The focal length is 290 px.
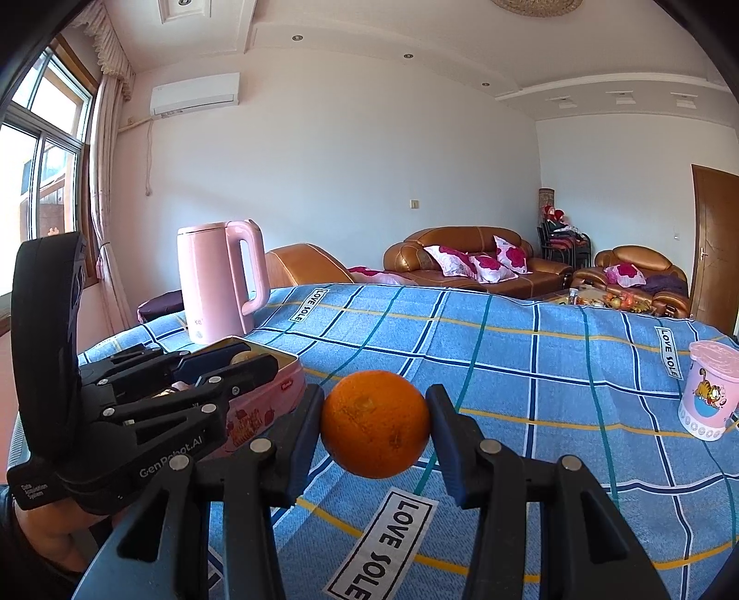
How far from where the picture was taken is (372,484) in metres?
0.185

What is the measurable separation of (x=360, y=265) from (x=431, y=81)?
239.6 cm

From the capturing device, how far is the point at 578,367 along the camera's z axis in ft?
0.931

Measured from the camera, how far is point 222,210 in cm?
197.4

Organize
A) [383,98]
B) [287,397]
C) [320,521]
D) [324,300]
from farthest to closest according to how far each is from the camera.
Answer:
1. [383,98]
2. [324,300]
3. [287,397]
4. [320,521]

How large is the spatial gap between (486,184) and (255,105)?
2783mm

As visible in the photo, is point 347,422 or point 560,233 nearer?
point 347,422

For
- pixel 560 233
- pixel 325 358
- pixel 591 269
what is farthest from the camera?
pixel 560 233

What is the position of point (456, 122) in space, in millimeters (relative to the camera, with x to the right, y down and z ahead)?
(998, -2334, 2685)

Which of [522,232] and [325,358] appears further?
[522,232]

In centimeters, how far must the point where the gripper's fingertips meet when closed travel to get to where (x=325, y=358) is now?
26.2

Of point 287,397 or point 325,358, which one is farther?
point 325,358

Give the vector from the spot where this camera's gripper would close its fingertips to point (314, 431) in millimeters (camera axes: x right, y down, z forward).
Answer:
(-22, 5, -32)

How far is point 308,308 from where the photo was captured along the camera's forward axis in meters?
0.518

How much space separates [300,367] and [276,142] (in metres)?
2.435

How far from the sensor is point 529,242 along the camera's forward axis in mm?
3581

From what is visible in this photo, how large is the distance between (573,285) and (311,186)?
114.46 inches

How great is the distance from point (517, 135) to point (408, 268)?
117.93 inches

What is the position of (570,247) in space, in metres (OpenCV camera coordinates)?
(2.566, -0.912, 2.955)

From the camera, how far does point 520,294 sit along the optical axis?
2.333m

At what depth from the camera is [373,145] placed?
2.387 metres

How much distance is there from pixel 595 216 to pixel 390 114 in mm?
3086

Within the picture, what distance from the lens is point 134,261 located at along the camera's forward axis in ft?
5.571

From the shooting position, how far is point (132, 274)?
171.4 cm

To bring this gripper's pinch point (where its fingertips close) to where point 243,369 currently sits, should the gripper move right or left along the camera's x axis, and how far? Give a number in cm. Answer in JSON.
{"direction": "left", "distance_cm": 7.4}

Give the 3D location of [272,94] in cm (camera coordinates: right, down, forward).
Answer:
(-88.9, -198.2, 182.1)

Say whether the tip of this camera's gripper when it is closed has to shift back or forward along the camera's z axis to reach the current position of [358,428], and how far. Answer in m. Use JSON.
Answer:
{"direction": "back", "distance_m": 0.033}
